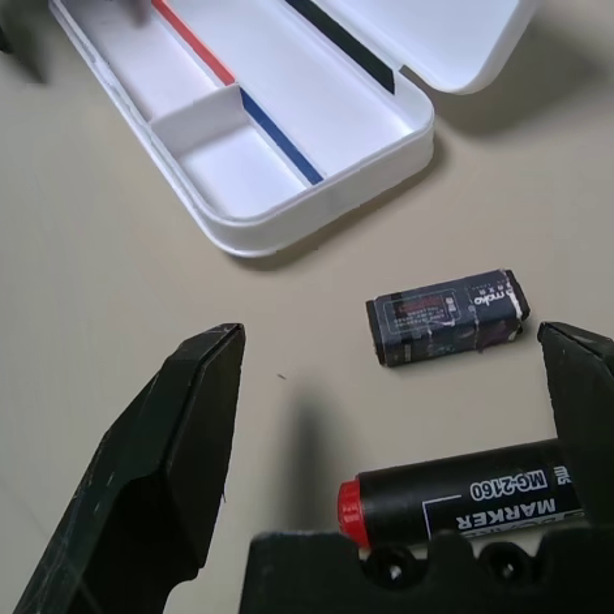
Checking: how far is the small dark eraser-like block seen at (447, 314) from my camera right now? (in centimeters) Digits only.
13.7
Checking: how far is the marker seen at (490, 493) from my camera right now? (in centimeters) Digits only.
11.4
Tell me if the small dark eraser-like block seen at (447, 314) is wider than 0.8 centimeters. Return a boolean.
True
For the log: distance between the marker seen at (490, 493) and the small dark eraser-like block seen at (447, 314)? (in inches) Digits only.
1.8
